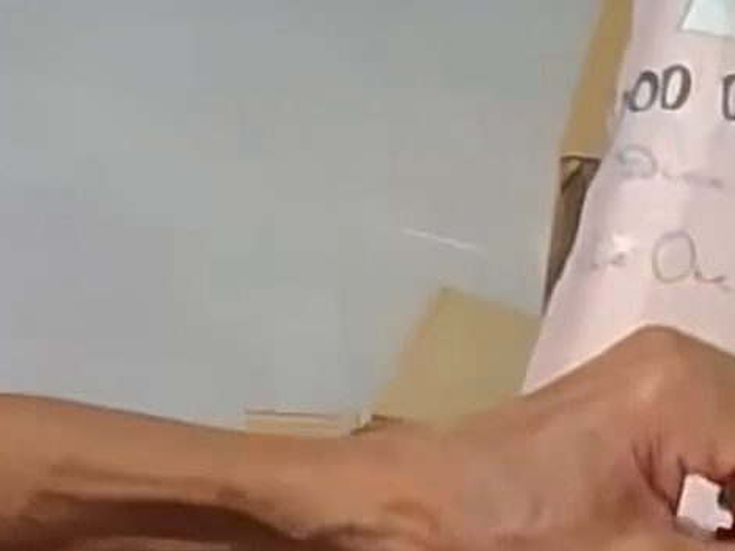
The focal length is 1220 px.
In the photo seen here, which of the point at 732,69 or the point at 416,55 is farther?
the point at 416,55

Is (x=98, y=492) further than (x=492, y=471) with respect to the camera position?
Yes

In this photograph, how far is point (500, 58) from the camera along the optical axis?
1686 millimetres

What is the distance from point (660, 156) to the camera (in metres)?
0.486

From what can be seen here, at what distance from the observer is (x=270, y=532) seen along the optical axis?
0.347 metres

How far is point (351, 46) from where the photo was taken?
178.1 centimetres

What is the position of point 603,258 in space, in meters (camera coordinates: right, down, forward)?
(0.091, -0.007, 0.466)

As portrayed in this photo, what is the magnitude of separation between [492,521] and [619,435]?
3.9 centimetres

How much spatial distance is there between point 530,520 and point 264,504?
81mm

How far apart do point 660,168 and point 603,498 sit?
8.55 inches

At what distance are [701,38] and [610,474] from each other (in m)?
0.296

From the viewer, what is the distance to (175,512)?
363 millimetres

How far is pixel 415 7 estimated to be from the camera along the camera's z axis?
1.730 meters

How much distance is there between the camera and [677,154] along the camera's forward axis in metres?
0.485

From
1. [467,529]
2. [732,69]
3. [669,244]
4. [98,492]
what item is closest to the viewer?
[467,529]

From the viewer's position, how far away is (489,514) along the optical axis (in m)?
0.307

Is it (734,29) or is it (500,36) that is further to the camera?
(500,36)

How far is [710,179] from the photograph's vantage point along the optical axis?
0.474m

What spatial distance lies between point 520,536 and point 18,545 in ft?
0.592

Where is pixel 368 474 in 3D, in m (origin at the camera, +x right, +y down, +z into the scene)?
(0.000, 0.055, 0.331)

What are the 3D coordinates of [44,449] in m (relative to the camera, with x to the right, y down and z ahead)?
(-0.103, 0.056, 0.390)

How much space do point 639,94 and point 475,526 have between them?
0.273 metres

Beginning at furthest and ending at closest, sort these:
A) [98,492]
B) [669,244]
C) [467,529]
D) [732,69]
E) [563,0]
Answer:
[563,0]
[732,69]
[669,244]
[98,492]
[467,529]
